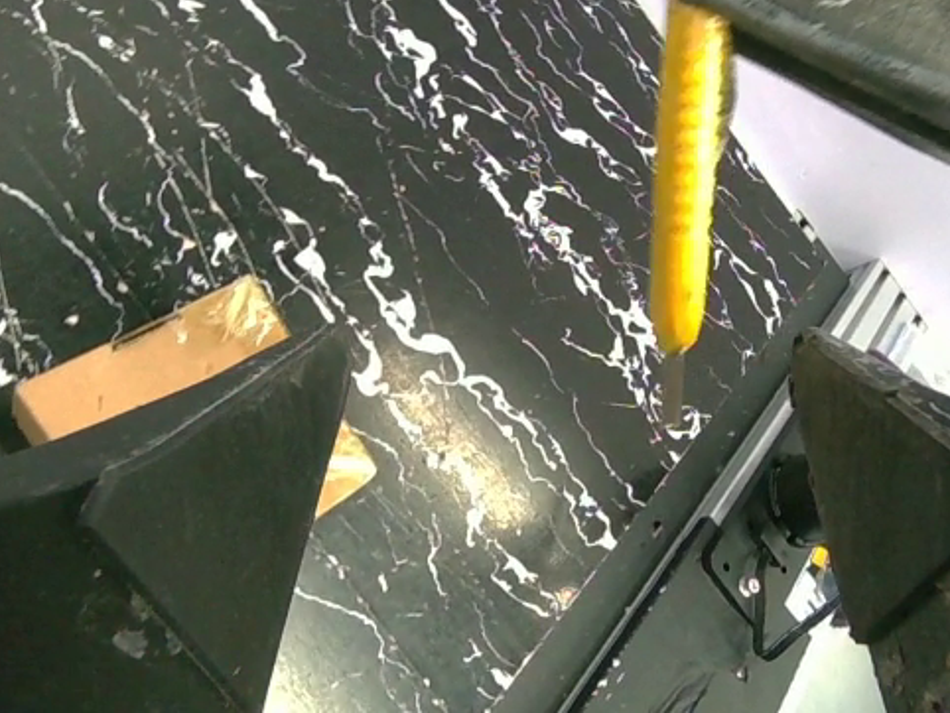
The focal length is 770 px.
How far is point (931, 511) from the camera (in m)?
0.090
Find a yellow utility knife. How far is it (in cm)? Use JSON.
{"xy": [696, 71], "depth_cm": 14.3}
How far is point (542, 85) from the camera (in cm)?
61.3
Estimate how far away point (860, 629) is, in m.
0.111
